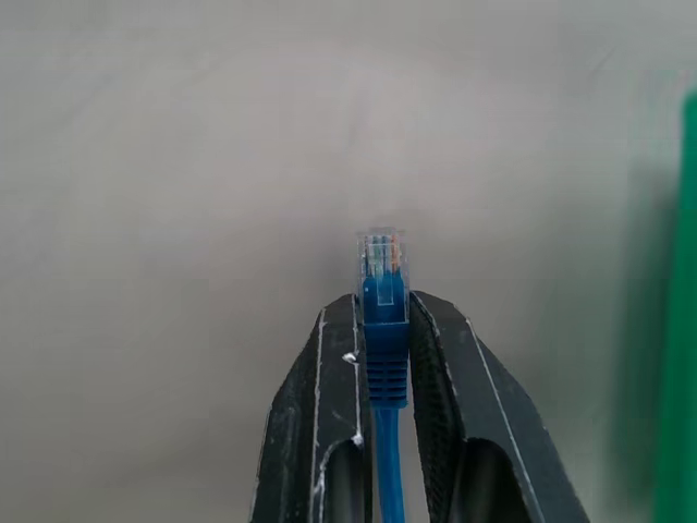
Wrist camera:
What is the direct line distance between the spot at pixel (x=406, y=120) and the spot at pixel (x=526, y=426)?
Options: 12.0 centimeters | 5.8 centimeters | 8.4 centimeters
8.4 centimeters
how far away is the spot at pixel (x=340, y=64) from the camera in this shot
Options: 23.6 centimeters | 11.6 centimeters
11.6 centimeters
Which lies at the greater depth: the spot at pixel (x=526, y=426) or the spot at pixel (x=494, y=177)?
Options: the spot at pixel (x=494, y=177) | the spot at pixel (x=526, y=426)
the spot at pixel (x=494, y=177)
